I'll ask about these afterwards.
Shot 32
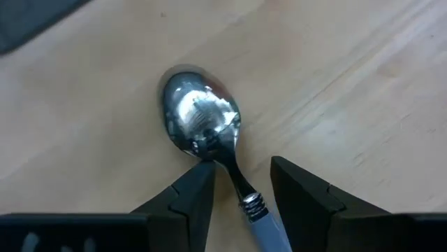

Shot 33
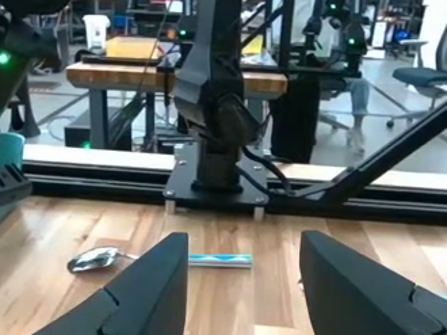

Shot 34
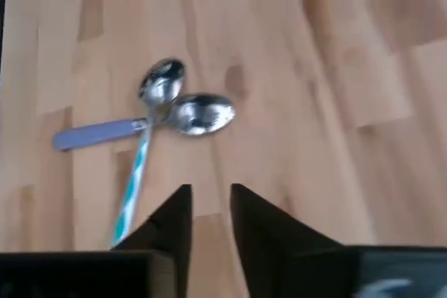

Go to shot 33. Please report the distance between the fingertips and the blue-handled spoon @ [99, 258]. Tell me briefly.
My estimate: 33.5 cm.
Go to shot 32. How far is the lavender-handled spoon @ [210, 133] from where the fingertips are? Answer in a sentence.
The lavender-handled spoon @ [210, 133] is 2.7 cm away.
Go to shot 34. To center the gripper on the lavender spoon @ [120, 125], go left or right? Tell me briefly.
Left, I think.
